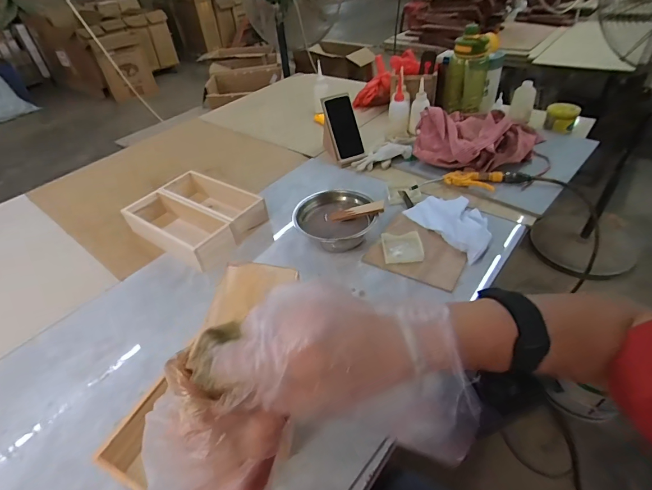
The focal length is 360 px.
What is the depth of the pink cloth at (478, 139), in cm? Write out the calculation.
Opposite edges: (417, 133), (540, 142)
Real span ≈ 31.8 cm
Span in pixels = sqrt((540 - 417)^2 + (142 - 133)^2) = 123 px
Depth = focal length * real span / span in pixels = 360 * 31.8 / 123 = 93.1 cm
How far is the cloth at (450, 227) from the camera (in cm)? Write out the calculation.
Opposite edges: (417, 203), (482, 254)
Real span ≈ 17.5 cm
Span in pixels = sqrt((482 - 417)^2 + (254 - 203)^2) = 83 px
Depth = focal length * real span / span in pixels = 360 * 17.5 / 83 = 75.9 cm
